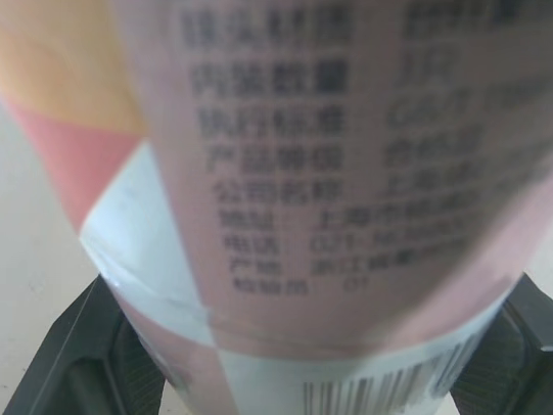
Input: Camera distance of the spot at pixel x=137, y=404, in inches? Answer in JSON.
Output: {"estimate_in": 2.5}
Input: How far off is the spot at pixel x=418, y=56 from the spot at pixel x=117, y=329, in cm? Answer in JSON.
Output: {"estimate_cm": 5.5}
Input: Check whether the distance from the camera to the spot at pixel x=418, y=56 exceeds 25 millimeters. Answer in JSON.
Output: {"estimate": true}
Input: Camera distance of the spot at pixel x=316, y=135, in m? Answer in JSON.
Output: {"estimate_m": 0.040}
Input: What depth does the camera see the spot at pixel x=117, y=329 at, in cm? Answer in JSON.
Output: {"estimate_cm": 6.0}
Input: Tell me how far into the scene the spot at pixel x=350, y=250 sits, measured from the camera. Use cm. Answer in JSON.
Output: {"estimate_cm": 4.7}
